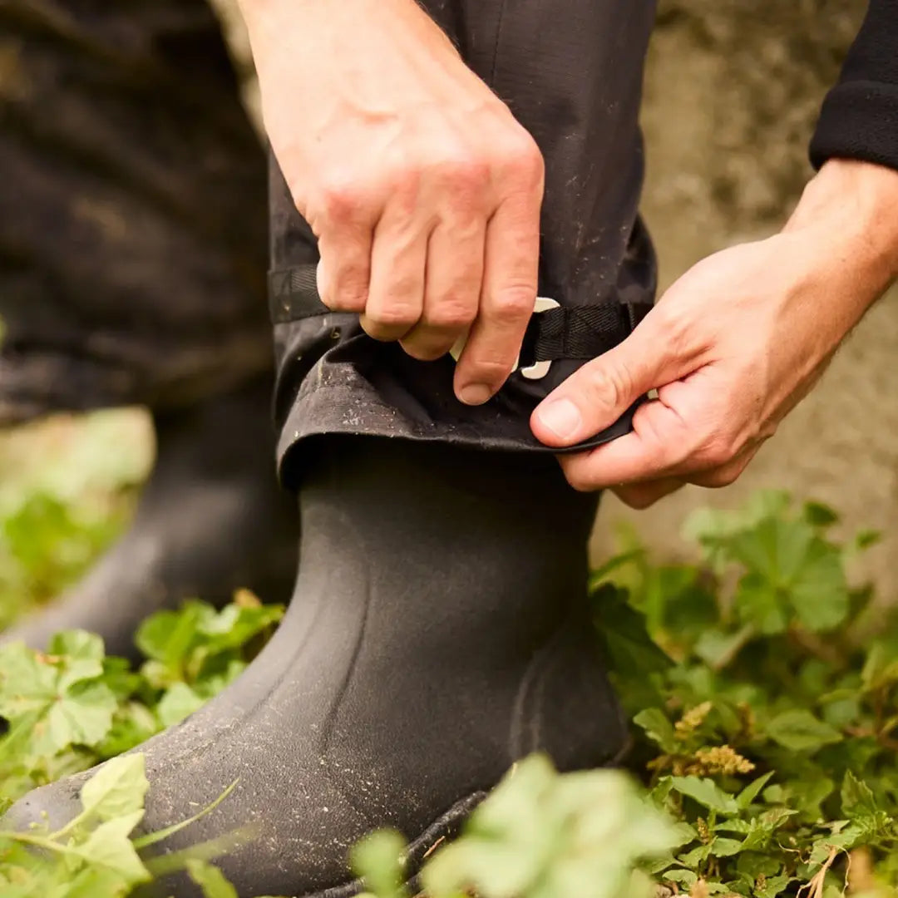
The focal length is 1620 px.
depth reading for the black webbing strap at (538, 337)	62.2 cm
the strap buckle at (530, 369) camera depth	62.0 cm
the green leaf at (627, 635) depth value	74.2 cm
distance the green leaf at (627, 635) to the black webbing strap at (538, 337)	18.1 cm
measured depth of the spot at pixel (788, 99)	86.5 cm
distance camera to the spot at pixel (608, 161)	64.9 cm
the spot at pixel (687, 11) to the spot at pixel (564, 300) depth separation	24.5 cm
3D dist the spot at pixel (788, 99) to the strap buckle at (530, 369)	32.7 cm
